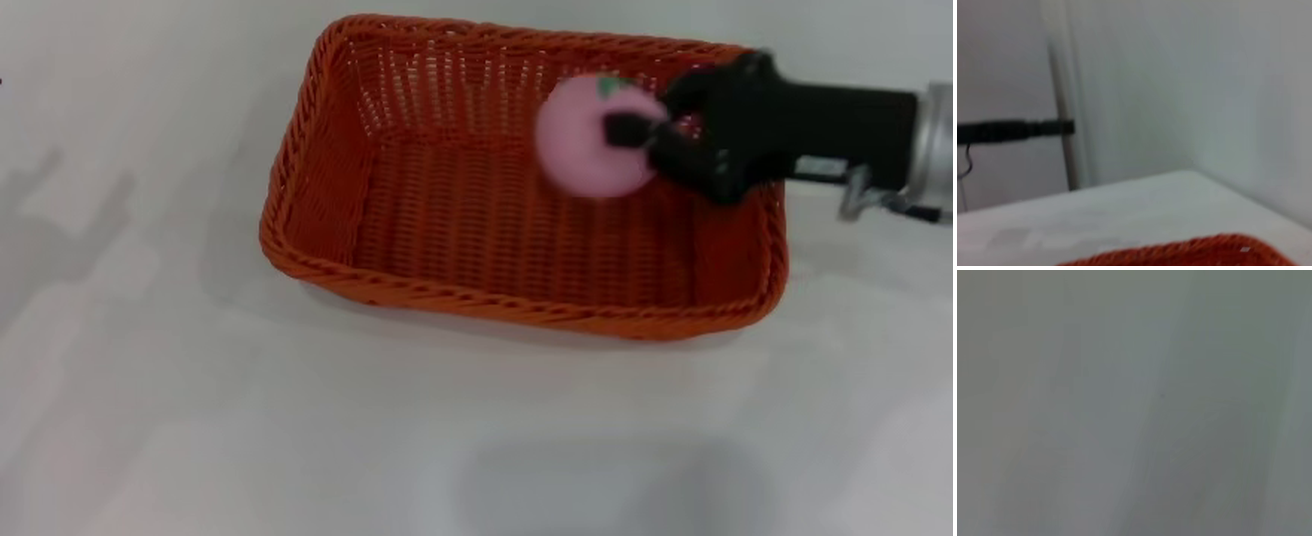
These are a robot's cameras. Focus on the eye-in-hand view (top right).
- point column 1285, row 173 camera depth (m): 0.651
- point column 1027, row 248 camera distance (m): 0.637
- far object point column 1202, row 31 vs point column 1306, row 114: point column 1202, row 31
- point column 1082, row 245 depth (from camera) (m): 0.629
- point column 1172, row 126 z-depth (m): 0.946
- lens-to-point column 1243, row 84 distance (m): 0.706
